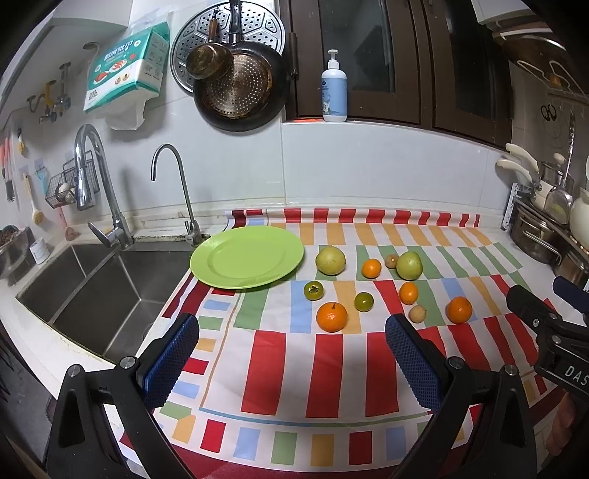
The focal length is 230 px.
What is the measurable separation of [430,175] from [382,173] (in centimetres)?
13.9

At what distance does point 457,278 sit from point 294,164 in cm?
43.7

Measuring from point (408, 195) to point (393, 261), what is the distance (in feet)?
0.826

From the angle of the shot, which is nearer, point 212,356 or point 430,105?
point 212,356

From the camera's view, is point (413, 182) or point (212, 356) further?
point (413, 182)

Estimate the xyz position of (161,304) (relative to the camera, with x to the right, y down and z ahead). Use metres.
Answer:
(-0.413, 0.170, 0.620)

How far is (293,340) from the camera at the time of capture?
0.907 feet

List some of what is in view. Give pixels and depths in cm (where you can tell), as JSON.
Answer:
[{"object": "empty green plate", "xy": [247, 257], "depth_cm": 43.7}, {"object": "green apple", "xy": [409, 265], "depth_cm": 34.0}, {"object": "yellow-green pear", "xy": [330, 260], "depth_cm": 36.5}, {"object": "striped mat", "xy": [331, 369], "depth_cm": 23.6}, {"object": "soap bottle", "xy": [334, 92], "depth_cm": 41.5}, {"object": "double steel sink", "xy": [92, 291]}]

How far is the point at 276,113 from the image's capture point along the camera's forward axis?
0.439 metres

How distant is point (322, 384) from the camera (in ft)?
0.723

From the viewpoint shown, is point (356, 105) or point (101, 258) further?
point (101, 258)

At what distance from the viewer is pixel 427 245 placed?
45.1 centimetres

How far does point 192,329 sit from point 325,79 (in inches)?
21.22

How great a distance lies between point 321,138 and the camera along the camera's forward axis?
1.553ft

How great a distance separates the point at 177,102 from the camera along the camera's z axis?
16.95 inches

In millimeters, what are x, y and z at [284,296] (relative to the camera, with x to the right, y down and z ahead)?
(-12, 71, 347)

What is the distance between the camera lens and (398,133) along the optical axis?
0.443 meters

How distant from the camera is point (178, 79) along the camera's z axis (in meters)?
0.391
